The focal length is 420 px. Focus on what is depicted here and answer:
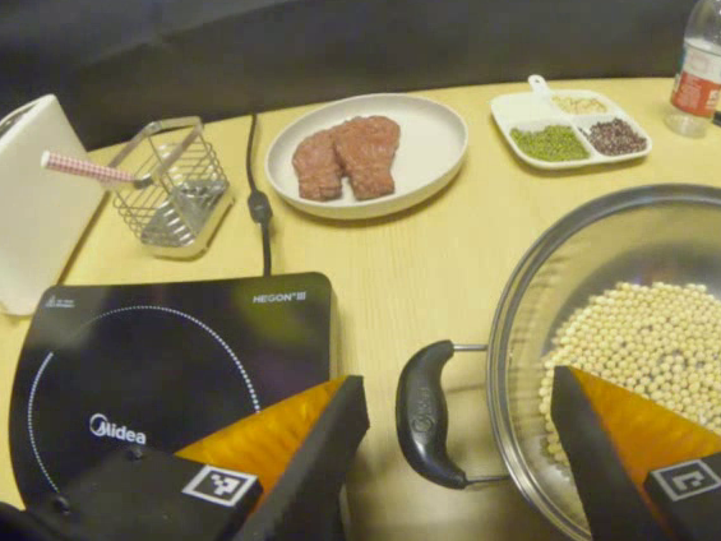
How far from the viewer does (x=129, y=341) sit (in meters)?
0.266

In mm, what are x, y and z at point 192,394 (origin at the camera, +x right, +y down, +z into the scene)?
(-107, 90, 228)

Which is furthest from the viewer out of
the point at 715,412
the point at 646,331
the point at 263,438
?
the point at 646,331

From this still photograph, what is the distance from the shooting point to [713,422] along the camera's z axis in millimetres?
169

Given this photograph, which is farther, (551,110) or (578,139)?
(551,110)

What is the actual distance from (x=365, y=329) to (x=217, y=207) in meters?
0.225

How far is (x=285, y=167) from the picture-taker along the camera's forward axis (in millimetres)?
447

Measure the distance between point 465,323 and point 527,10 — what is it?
48.5 cm

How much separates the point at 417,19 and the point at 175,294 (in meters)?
0.476

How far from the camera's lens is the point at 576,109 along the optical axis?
42.1cm

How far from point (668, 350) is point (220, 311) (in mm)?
302

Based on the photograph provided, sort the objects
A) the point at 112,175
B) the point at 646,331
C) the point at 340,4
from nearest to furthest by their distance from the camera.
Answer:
the point at 646,331 < the point at 112,175 < the point at 340,4

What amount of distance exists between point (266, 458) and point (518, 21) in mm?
605

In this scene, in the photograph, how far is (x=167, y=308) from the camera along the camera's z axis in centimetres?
28.1

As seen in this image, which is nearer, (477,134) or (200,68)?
(477,134)

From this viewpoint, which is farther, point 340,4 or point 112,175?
point 340,4

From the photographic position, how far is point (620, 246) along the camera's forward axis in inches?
9.26

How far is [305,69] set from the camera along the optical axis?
51.3 cm

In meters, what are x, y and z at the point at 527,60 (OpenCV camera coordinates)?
(0.236, -0.347, 0.484)

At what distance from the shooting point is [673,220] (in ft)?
0.721

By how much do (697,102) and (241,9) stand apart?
0.612 meters

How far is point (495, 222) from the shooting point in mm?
351

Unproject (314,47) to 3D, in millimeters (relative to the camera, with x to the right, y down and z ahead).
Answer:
(-79, -340, 484)
